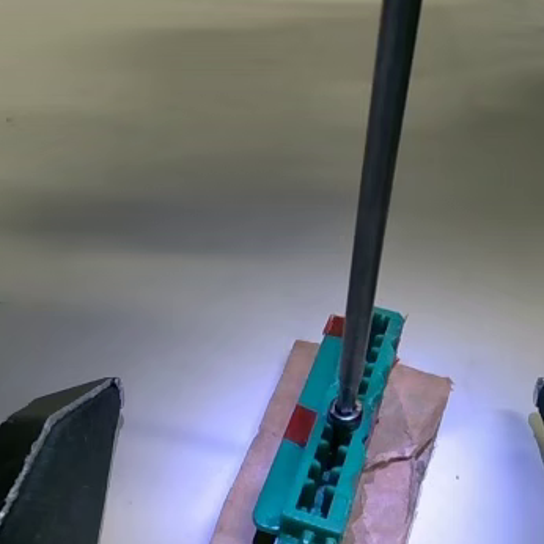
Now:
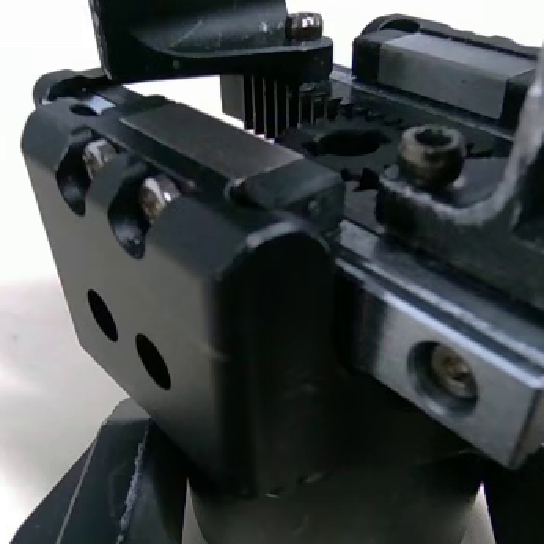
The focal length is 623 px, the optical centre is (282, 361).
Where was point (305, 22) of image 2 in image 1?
out of view
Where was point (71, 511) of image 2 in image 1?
on the gripper
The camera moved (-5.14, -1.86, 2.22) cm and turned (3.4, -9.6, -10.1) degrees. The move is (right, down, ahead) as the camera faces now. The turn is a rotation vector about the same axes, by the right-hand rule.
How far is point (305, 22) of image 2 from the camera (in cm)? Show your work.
In image 1: out of view, so can't triangulate
Depth by eye ≈ 7.5 cm
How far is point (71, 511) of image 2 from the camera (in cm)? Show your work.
In image 1: it moves with the camera, so can't triangulate
Depth by eye ≈ 6.3 cm
